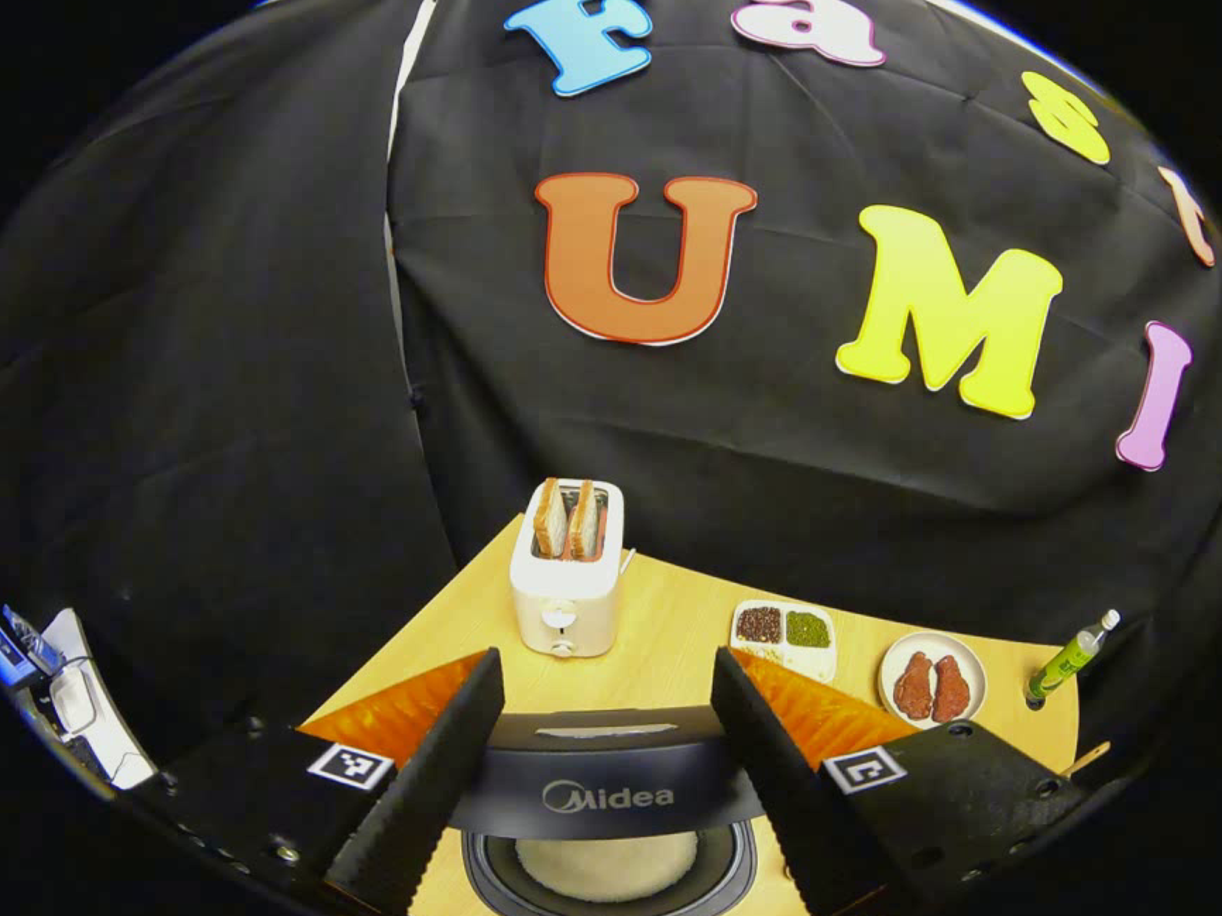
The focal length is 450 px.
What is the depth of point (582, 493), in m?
0.508
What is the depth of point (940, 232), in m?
0.405
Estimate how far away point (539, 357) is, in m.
0.691
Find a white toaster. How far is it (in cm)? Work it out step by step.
Position in the image: (563, 592)
Endpoints: (511, 565), (618, 571)
Size in pixels = sqrt((618 - 511)^2 + (571 - 565)^2) = 107 px
True size: about 10.6 cm
Distance = focal length * true size / size in pixels = 450 * 10.6 / 107 = 44.6 cm
